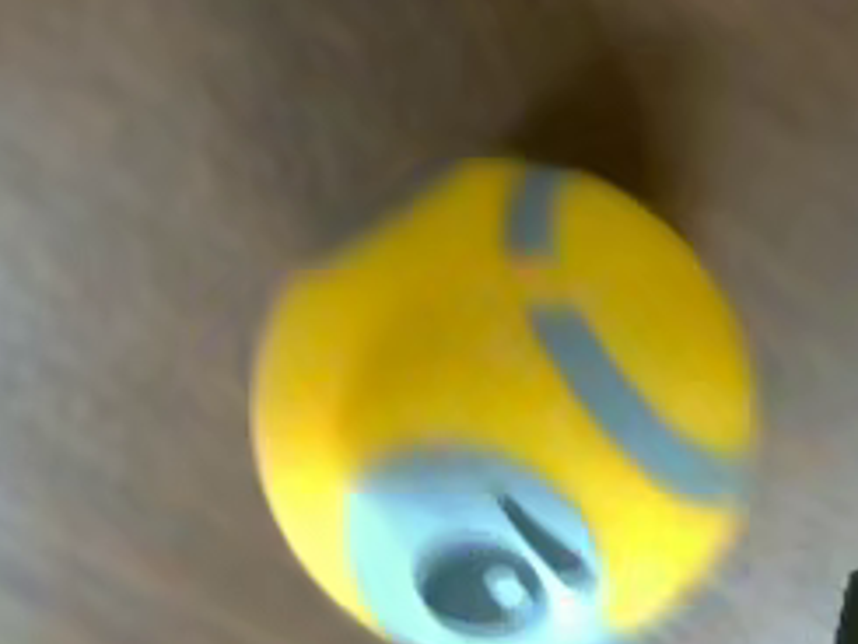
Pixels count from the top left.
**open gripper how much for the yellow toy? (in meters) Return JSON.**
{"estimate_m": 0.05}

